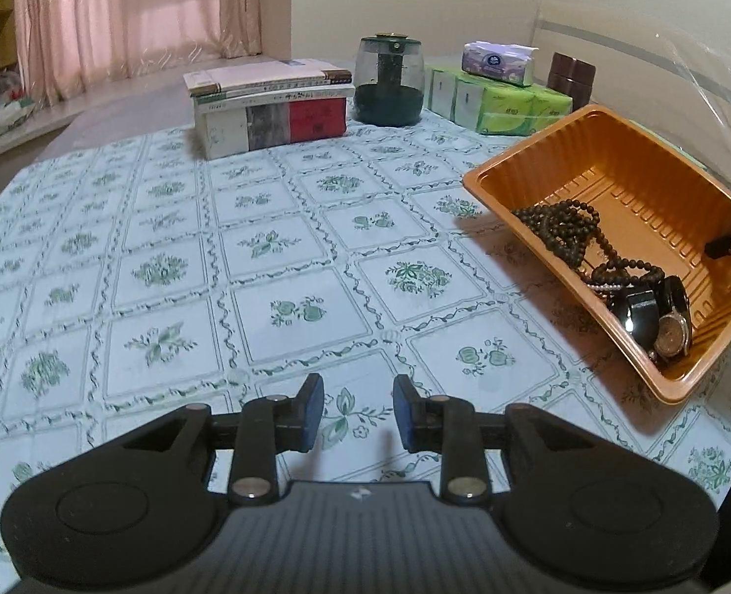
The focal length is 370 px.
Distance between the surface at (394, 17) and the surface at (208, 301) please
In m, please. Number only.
1.434
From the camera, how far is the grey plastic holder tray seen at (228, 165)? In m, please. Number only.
Not in this picture
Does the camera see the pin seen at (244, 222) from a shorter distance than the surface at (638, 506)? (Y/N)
Not in this picture
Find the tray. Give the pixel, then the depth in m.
(616, 187), 0.313 metres
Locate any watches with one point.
(671, 337)
